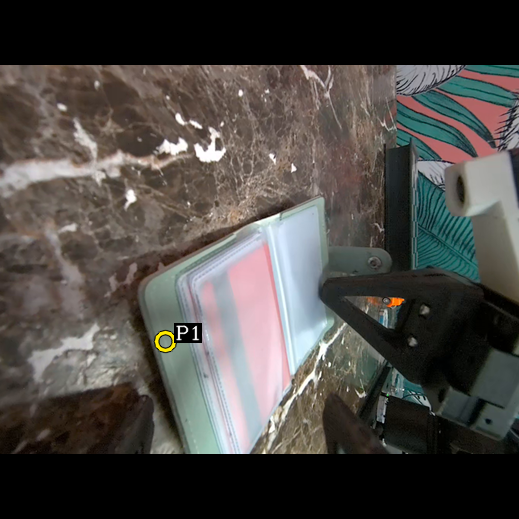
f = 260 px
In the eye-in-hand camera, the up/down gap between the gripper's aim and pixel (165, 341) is 2.1 cm up.
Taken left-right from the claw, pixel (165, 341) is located 2.4 cm to the left.
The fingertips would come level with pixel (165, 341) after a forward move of 1.0 cm.
